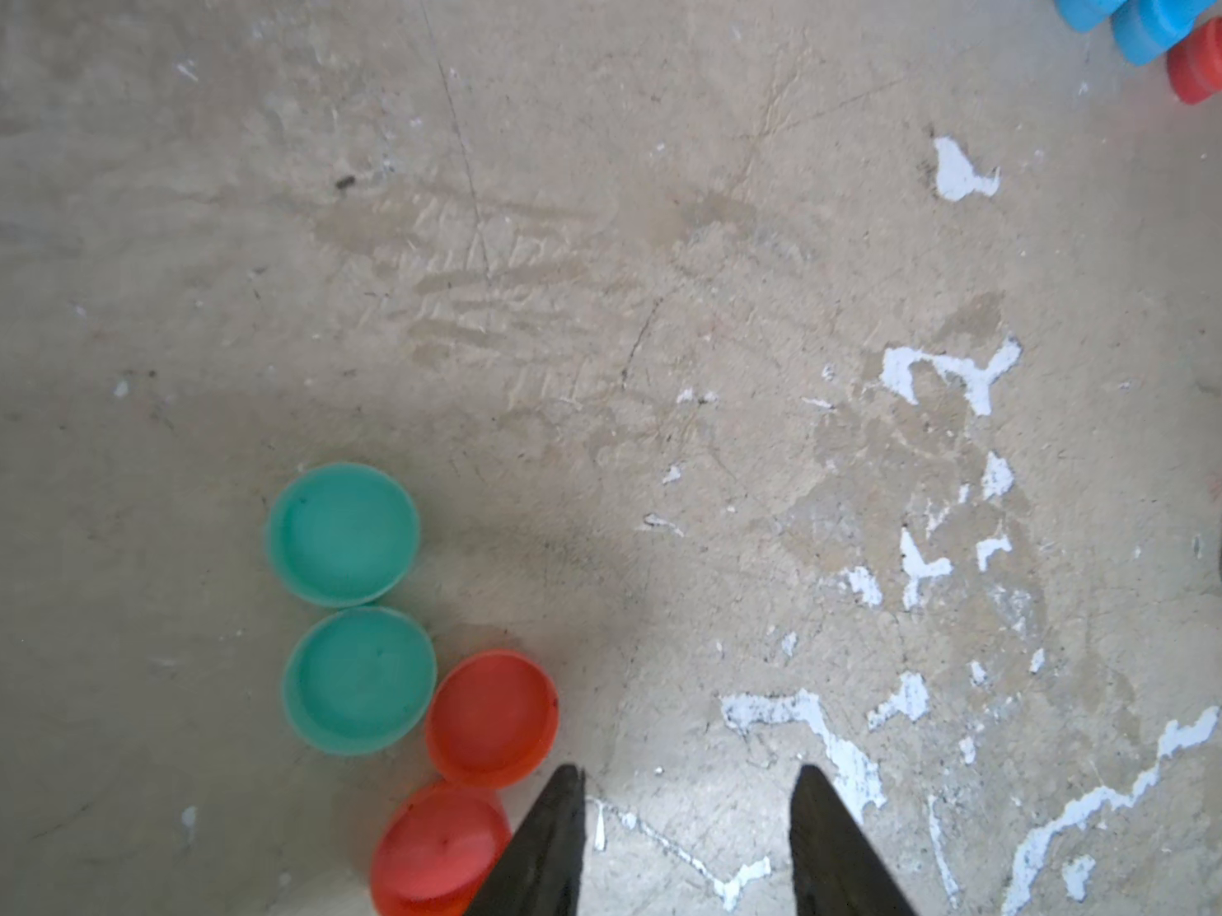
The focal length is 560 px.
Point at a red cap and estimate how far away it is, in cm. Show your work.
Position in the image: (493, 718)
Edges: (433, 701), (554, 737)
Size in pixels = √((554 − 433)² + (737 − 701)²) = 126 px
Real size ≈ 2.7 cm
Depth = focal length × real size ÷ size in pixels = 560 × 2.7 ÷ 126 = 12.0 cm
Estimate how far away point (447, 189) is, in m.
0.128
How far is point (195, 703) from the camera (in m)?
0.104
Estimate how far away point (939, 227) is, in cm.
18.4
